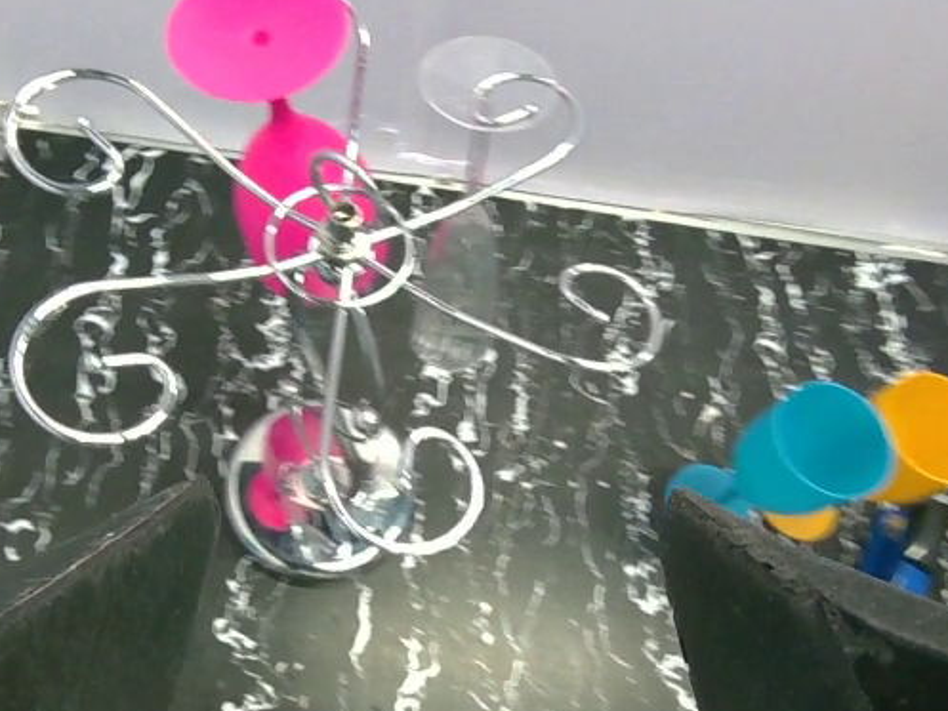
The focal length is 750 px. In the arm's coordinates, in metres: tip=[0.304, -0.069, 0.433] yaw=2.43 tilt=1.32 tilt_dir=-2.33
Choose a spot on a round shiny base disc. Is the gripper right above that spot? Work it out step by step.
Round shiny base disc: at (315, 548)
Spot straight below the gripper: (330, 687)
Offset right in the picture ≈ -0.018 m
Offset up in the picture ≈ 0.093 m
Picture right, in the arm's axes = (cos(yaw), sin(yaw)) = (cos(2.43), sin(2.43)) = (-0.757, 0.653)
Picture up, in the arm's axes = (-sin(yaw), cos(yaw)) = (-0.653, -0.757)
Move = offset right · picture right + offset up · picture up = -0.018 · (-0.757, 0.653) + 0.093 · (-0.653, -0.757) = (-0.047, -0.082) m
Goal = tip + move = (0.304, -0.069) + (-0.047, -0.082) = (0.257, -0.151) m
Distance to move = √((-0.047)² + (-0.082)²) = 0.095 m
Lined up (within 0.02 m)? 0.095 ≥ 0.02, so no
